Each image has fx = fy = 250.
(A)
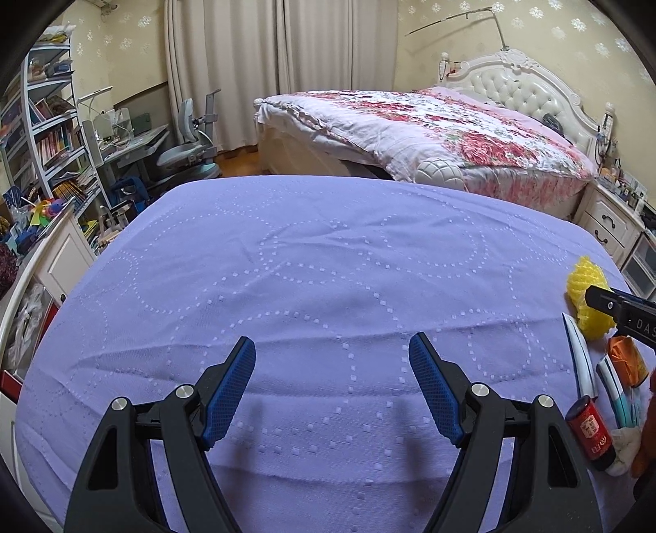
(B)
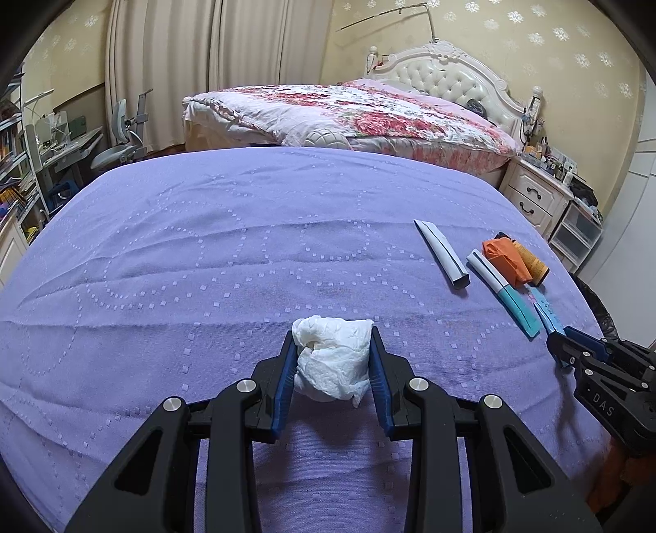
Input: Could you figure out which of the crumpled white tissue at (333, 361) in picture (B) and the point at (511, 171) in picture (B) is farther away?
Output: the point at (511, 171) in picture (B)
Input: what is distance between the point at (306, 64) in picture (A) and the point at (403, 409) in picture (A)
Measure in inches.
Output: roughly 111.3 inches
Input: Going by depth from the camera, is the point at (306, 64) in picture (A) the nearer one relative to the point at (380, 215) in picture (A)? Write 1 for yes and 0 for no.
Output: 0
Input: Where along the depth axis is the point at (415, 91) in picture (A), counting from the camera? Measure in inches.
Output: roughly 72.8 inches
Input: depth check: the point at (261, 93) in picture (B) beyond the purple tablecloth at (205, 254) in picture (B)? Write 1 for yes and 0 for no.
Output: 1
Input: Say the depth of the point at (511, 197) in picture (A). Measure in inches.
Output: roughly 22.2 inches
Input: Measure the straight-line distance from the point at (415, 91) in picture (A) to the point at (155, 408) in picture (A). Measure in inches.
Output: roughly 106.3 inches
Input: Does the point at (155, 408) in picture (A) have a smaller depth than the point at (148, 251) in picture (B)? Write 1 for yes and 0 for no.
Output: 1
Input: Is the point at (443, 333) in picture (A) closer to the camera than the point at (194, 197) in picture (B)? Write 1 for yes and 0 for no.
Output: 1
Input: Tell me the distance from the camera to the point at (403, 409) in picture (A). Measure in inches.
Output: roughly 4.9 inches
